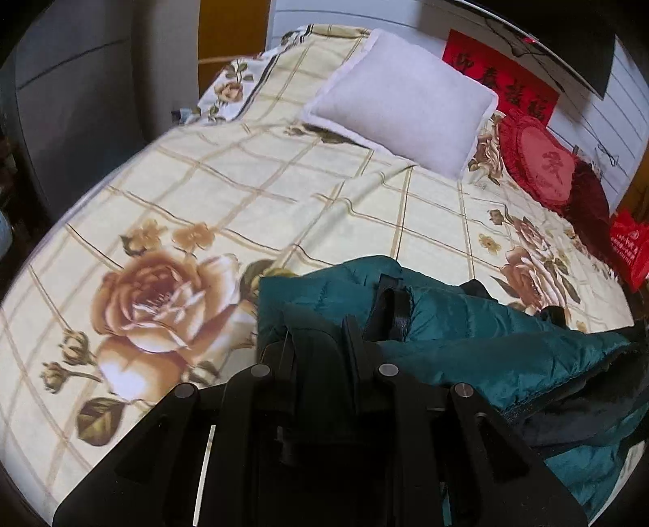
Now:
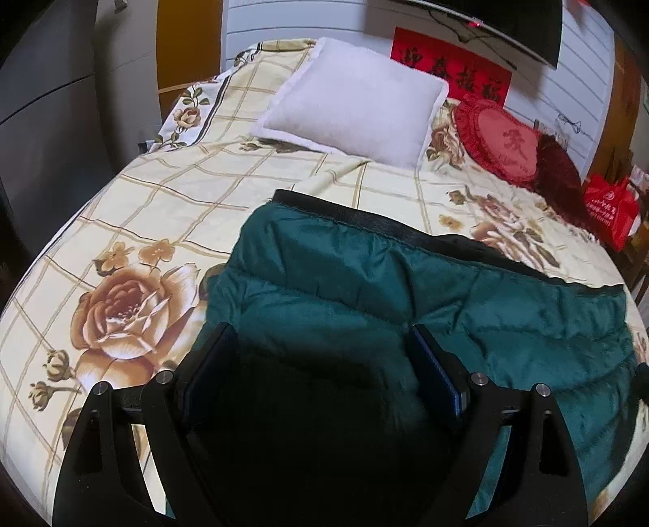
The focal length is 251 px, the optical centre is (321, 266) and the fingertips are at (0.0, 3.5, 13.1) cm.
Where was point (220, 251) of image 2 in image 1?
[263, 245]
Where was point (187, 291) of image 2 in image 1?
[227, 285]
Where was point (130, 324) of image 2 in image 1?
[160, 314]
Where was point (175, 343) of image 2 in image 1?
[213, 343]
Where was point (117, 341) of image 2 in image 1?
[145, 331]
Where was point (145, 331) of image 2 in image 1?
[177, 324]
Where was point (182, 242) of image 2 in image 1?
[221, 229]
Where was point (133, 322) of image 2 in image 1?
[164, 312]
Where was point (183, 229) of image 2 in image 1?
[223, 215]
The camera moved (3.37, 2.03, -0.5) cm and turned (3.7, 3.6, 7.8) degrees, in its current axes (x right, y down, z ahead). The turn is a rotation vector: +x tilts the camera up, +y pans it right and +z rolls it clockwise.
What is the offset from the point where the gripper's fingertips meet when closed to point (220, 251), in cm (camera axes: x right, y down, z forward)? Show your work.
Match in image 1: (263, 245)
Lens distortion: too large to triangulate
Depth ≈ 26.2 cm
Right of the camera ≈ -11.2 cm
Down from the camera ≈ -1.6 cm
From the fingertips = (right, down, depth) − fingertips = (-11.2, -1.6, 26.2) − (0.0, 3.5, 13.1) = (-11.2, -5.1, 13.1) cm
Is that point where the fingertips would close? no
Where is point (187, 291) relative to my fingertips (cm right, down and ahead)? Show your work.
Match in image 1: (227, 285)
Lens distortion: too large to triangulate
Depth ≈ 22.2 cm
Right of the camera ≈ -13.2 cm
Down from the camera ≈ 2.5 cm
From the fingertips = (right, down, depth) − fingertips = (-13.2, 2.5, 22.2) − (0.0, 3.5, 13.1) = (-13.2, -1.0, 9.1) cm
Is that point where the fingertips would close? no
